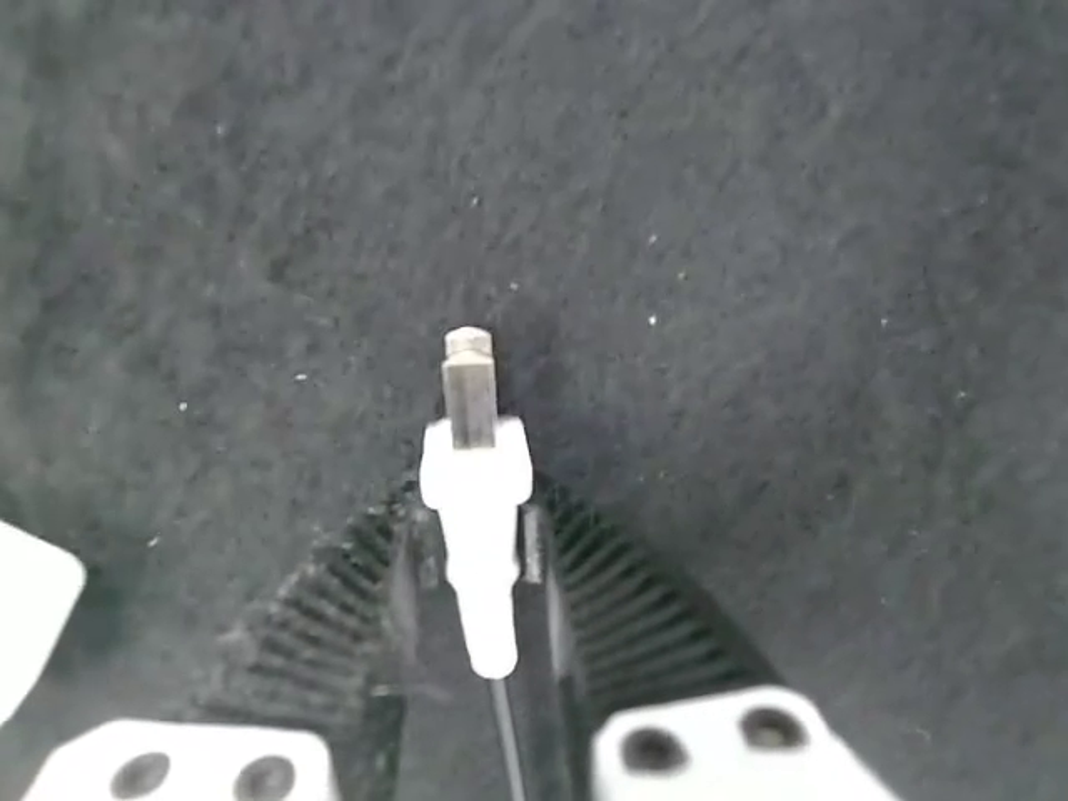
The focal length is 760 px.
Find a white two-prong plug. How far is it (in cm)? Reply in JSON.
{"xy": [471, 484], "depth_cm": 11.1}
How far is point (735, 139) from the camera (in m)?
0.107
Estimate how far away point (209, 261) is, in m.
0.105
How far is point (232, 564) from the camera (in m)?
0.119
